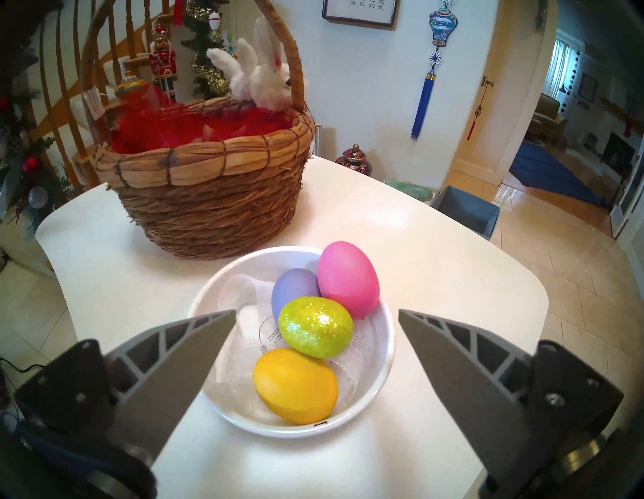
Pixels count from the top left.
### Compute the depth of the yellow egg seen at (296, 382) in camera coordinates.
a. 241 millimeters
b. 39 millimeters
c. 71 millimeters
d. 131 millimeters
d

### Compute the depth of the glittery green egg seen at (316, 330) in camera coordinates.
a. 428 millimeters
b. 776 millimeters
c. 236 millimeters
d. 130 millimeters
d

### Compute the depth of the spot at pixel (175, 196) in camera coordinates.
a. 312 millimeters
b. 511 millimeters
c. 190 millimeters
c

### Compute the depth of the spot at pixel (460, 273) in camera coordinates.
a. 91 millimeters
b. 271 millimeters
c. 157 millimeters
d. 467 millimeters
b

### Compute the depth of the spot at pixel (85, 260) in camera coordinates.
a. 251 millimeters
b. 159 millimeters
a

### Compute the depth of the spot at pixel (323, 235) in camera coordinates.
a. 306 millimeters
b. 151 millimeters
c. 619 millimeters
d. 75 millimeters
a

